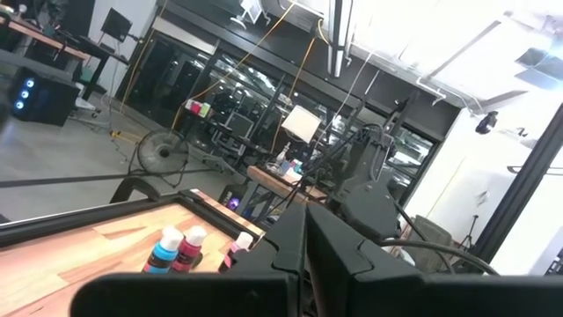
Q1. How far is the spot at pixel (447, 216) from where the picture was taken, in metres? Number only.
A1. 3.443

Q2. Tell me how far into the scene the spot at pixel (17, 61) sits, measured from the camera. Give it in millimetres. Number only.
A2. 2795

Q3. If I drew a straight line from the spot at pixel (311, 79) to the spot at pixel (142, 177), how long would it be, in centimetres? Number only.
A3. 243.9

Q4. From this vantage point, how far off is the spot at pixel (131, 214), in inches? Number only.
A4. 23.2

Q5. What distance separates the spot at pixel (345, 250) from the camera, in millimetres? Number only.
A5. 68

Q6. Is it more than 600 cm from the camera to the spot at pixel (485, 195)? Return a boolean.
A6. False

